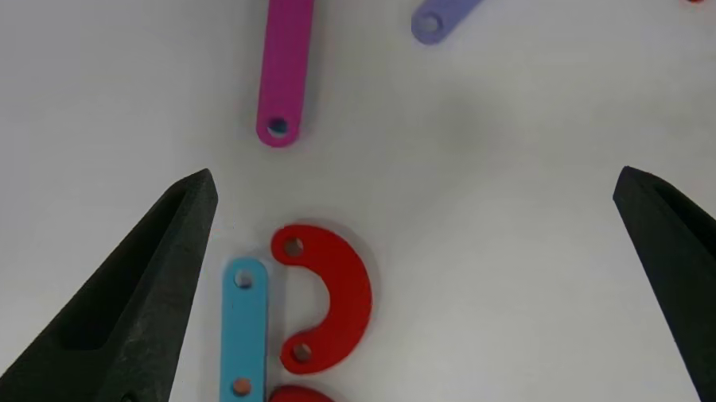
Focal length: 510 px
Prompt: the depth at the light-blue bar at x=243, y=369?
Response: I'd estimate 24 cm.

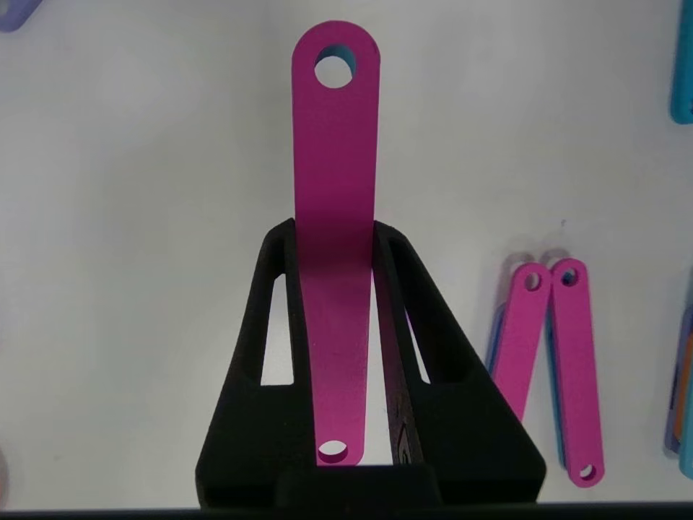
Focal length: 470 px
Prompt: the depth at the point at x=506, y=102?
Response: I'd estimate 23 cm.

